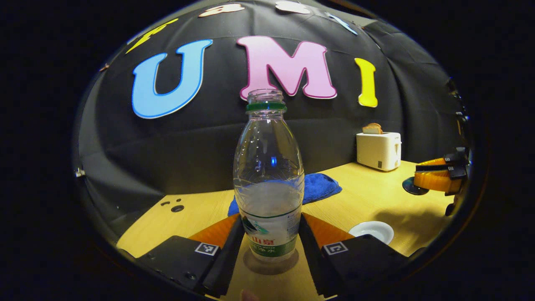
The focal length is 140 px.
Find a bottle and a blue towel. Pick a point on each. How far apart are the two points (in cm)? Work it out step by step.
Bottle: at (268, 172), depth ≈ 9.2 cm
Blue towel: at (322, 187), depth ≈ 35.5 cm
Gap across the image ≈ 17.6 cm
Depth gap = 35.5 - 9.2 = 26.3 cm
Distance = √(gap across the image² + depth gap²) = √(17.6² + 26.3²) = 31.6 cm
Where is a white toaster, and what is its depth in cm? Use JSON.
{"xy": [378, 145], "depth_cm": 40.7}
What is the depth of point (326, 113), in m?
0.44
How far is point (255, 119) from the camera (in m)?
0.10
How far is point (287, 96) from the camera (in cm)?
38.4
